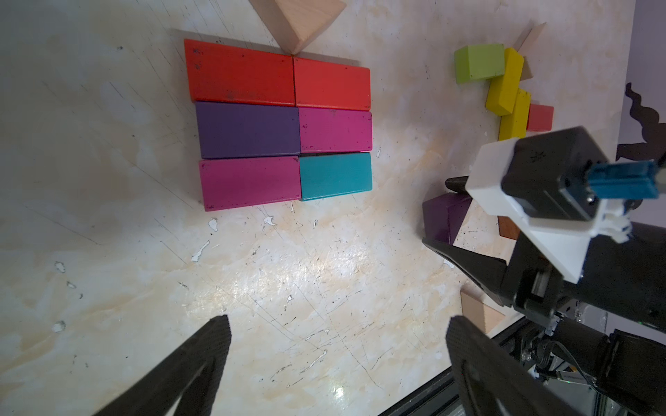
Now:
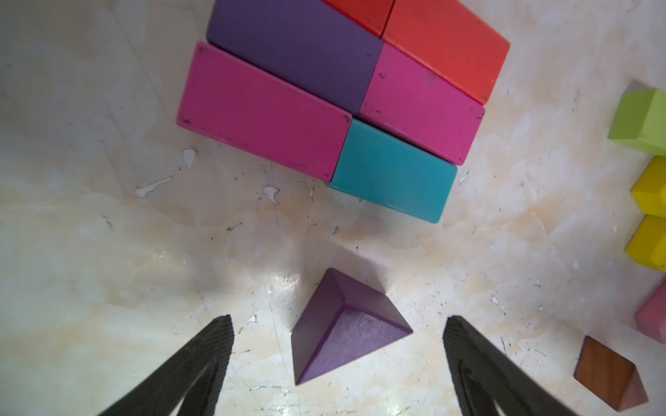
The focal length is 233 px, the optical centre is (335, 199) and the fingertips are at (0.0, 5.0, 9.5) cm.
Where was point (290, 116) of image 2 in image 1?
[264, 174]
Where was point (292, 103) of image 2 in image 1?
[262, 167]
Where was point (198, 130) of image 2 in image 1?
[219, 208]
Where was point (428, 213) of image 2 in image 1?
[365, 186]
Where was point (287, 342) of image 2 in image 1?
[315, 301]
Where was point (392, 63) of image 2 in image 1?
[307, 116]
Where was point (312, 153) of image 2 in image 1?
[284, 188]
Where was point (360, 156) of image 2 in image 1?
[312, 175]
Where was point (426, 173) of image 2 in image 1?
[352, 164]
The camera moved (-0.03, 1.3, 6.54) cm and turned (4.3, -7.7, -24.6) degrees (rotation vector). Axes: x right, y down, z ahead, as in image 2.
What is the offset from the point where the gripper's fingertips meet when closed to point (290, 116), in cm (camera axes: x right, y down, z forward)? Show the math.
Match in image 1: (264, 174)
Lens distortion: small
Corrected for the turn = (264, 174) rotated by (-4.3, 7.7, 24.6) degrees = (309, 172)
Shift in y = 172 - 116 = 56 px
Pixels from centre = 172 - 199 = -27 px
Depth = (focal length * move down - pixels from centre * move ahead) / shift = (233 * 1.3 - (-27) * 6.54) / 56 = (302.9 - (-176.58)) / 56 = 479.48 / 56 = 8.6 cm
Right of the camera ≈ -1.6 cm
Down from the camera ≈ -2.9 cm
Offset = (right, down, depth) - fingertips = (-1.6, -2.9, 8.6) - (0.0, 5.0, 9.5) = (-1.6, -7.9, -0.9) cm
Between the fingers? no
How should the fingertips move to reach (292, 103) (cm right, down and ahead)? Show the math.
Match in image 1: (262, 167)
Lens distortion: small
Corrected for the turn = (262, 167) rotated by (-4.3, 7.7, 24.6) degrees = (310, 165)
Shift in y = 165 - 103 = 62 px
Pixels from centre = 165 - 199 = -34 px
Depth = (focal length * move down - pixels from centre * move ahead) / shift = (233 * 1.3 - (-34) * 6.54) / 62 = (302.9 - (-222.36)) / 62 = 525.26 / 62 = 8.5 cm
Right of the camera ≈ -1.6 cm
Down from the camera ≈ -3.3 cm
Offset = (right, down, depth) - fingertips = (-1.6, -3.3, 8.5) - (0.0, 5.0, 9.5) = (-1.6, -8.3, -1.0) cm
Between the fingers? no
